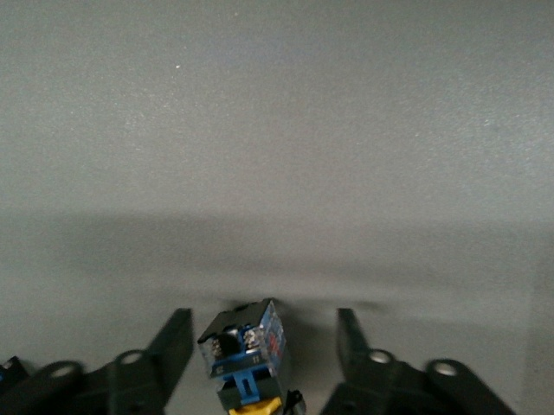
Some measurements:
Question: what's the real distance pixel <200, 197> to the yellow-capped button at pixel <244, 347>
Answer: Just about 77 millimetres.

Question: Determine the distance from pixel <161, 305> to pixel <292, 336>.
Answer: Close to 73 millimetres.

Question: Could you check which is nearer to the camera, pixel <292, 336> or the yellow-capped button at pixel <244, 347>?
Answer: the yellow-capped button at pixel <244, 347>

Question: the depth at pixel <354, 121>?
Answer: Its depth is about 164 millimetres.

Question: Pixel <369, 360> and pixel <200, 197>: which one is nearer to the camera?
Answer: That's pixel <369, 360>.

Question: Distance of pixel <161, 305> from the lens?
Answer: The camera is 182 millimetres from pixel <161, 305>.

Question: Find the distance between pixel <158, 148> and the camera.
Answer: Close to 174 millimetres.

